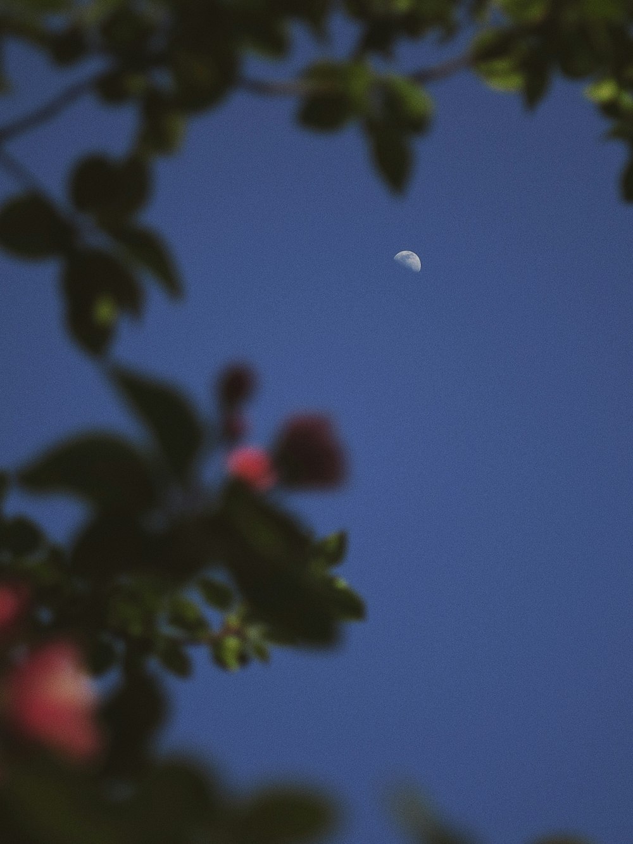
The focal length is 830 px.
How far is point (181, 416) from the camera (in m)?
0.302
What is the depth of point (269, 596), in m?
0.299
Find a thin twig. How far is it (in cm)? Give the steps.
Position in the image: (442, 69)
Edge pixels: (411, 80), (472, 58)
Size in the image = √((472 - 411)² + (80 - 58)²) = 65 px
Real size ≈ 3.3 cm
Depth = focal length × real size / size in the image = 830 × 3.3 / 65 = 42.1 cm
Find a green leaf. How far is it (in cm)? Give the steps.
Position in the image: (94, 473)
Edge pixels: (23, 469), (153, 481)
Size in the image = √((153 - 23)² + (481 - 469)²) = 131 px
Real size ≈ 4.7 cm
Depth = focal length × real size / size in the image = 830 × 4.7 / 131 = 29.8 cm
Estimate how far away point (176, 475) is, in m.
0.305
